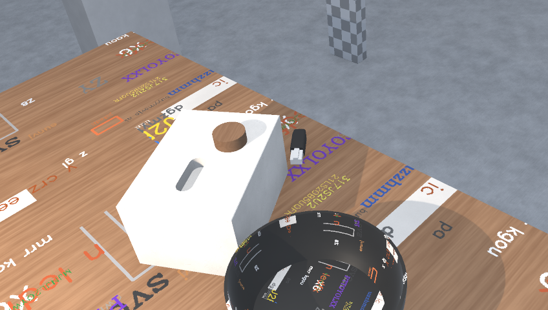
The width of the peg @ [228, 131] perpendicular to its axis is 29 mm.
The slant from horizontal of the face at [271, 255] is 69°.
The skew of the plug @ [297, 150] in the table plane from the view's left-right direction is 83°.
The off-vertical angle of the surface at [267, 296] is 90°.
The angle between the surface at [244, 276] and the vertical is 17°.
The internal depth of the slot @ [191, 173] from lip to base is 11 mm.
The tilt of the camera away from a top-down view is 51°.
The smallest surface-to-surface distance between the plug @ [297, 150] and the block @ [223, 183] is 8 mm.
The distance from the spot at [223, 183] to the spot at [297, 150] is 130 mm.
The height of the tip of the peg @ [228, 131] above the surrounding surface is 11 mm.
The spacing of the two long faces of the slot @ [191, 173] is 15 mm.
